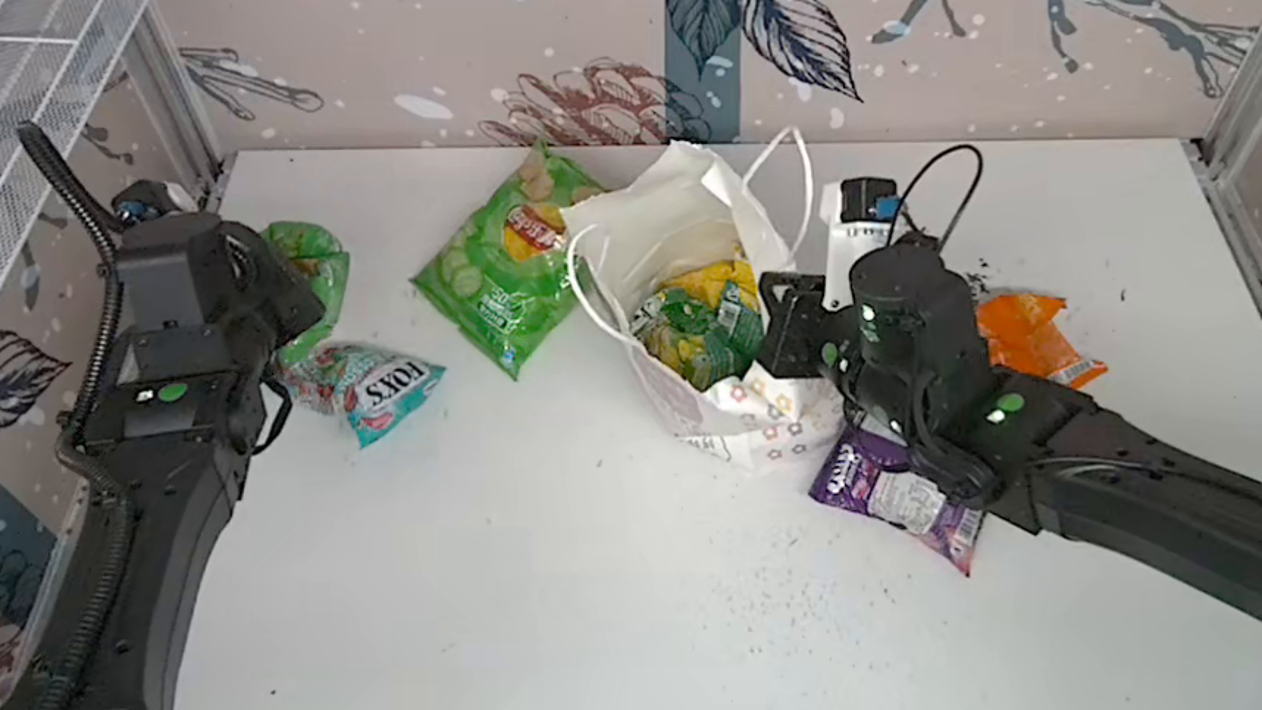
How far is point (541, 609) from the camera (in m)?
0.90
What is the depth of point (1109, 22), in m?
1.14
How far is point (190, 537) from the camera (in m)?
0.53
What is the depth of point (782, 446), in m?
0.96
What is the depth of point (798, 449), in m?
0.96
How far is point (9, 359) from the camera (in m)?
0.93
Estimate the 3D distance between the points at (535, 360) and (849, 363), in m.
0.41
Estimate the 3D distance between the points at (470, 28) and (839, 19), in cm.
39.6
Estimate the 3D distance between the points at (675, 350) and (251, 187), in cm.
56.2
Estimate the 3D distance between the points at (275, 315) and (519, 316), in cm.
30.7
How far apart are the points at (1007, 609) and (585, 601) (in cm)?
35.1
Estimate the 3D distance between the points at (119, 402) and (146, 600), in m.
0.15
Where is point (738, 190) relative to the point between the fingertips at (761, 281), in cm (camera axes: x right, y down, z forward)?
-1.8, -7.1, 0.3
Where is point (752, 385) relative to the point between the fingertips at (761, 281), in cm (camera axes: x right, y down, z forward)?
-0.9, 7.8, -2.4
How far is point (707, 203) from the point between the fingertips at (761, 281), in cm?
8.6
